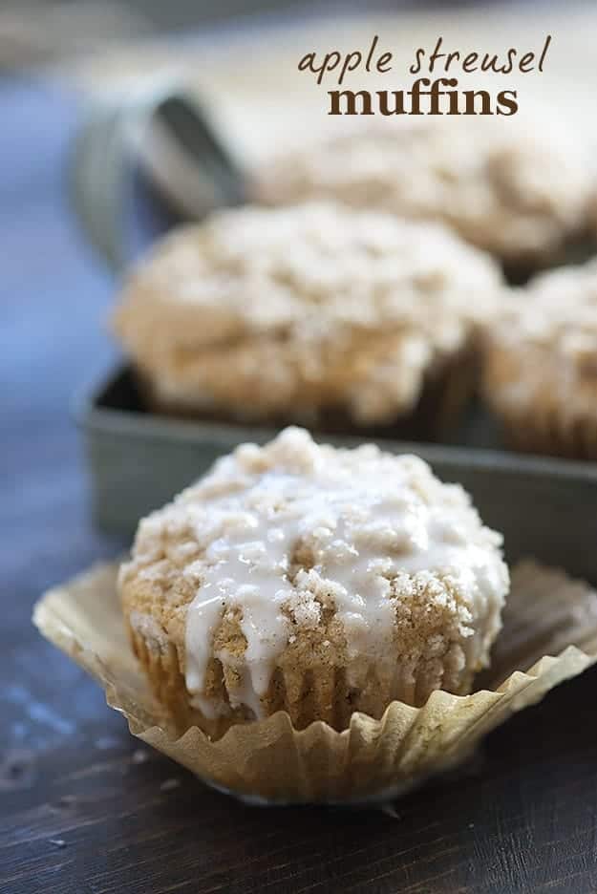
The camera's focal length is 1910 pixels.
Would you mind estimating how wide the streusel topping located at <319, 560> is? No need to be exact. around 3 inches
Let me know the length of the muffin located at <307, 318>. No need to be exact. around 4 inches
distance camera the streusel topping located at <319, 560>
No need to be exact. around 14 inches
Tell me how far it is between the muffin located at <307, 318> and the streusel topping located at <319, 560>. No need to be exact. around 4 inches
